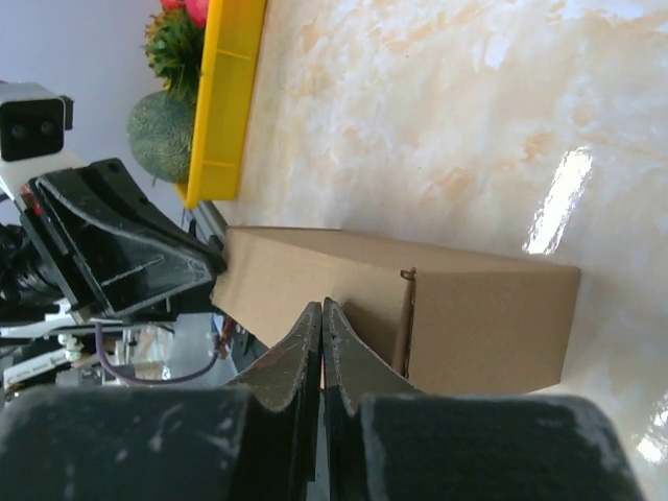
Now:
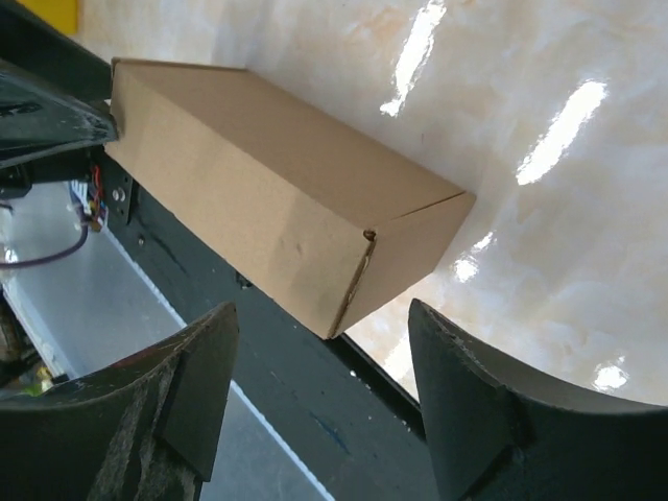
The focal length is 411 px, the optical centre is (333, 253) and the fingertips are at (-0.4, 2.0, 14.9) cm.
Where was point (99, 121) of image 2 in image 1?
[197, 264]
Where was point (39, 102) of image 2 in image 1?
[163, 254]
